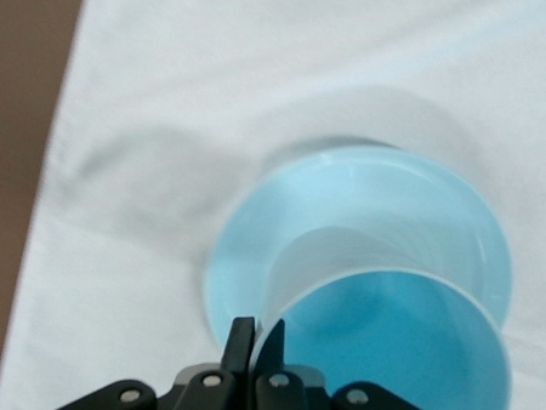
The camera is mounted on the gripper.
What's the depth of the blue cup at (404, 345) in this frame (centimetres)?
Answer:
23.4 cm
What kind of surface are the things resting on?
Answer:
A white cloth-like surface
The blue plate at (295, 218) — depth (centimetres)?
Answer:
28.2 cm
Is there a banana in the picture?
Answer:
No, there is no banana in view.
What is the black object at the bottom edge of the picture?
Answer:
It is the robot's or hand-held tool's gripper.
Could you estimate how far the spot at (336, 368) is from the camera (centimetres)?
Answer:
24.7 cm
